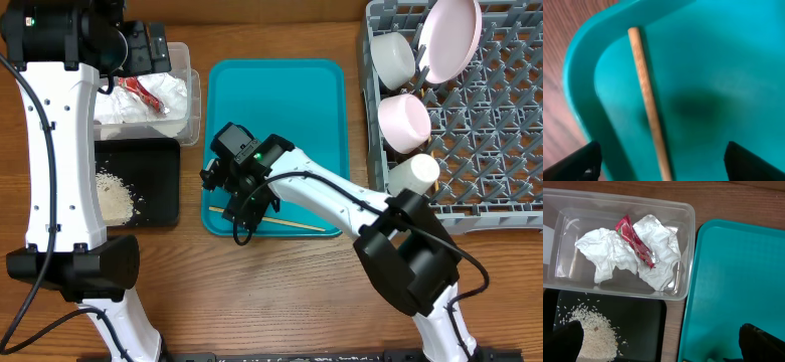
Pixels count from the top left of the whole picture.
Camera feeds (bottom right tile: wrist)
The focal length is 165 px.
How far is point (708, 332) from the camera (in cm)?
39.3
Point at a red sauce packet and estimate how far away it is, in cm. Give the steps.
Location: (635, 242)
Opposite edges: (620, 220), (650, 268)
Apparent size = √((650 − 620)² + (268 − 220)²) = 57 px
Physical size ≈ 12.5 cm
Depth = focal length × physical size / apparent size = 165 × 12.5 / 57 = 36.2 cm
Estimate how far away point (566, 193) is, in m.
0.311
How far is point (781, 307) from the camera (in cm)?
40.2
